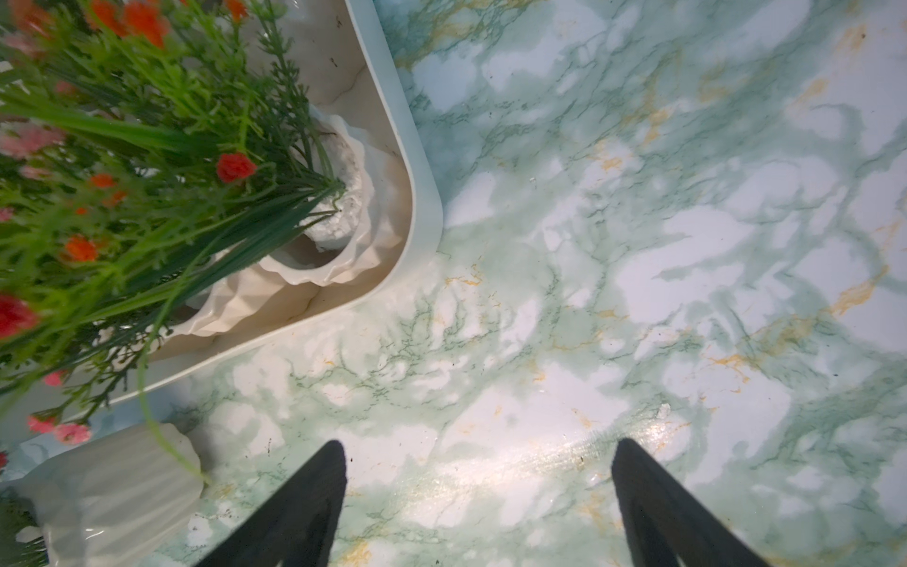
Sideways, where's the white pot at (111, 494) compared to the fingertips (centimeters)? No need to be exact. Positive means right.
-23

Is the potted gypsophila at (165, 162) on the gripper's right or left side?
left

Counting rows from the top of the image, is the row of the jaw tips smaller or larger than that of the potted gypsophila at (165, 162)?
larger

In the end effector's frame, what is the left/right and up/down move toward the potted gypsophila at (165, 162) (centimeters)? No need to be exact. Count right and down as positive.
[-10, -7]

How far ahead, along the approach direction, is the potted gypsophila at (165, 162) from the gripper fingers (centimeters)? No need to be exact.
4

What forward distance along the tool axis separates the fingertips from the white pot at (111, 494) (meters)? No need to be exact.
0.06

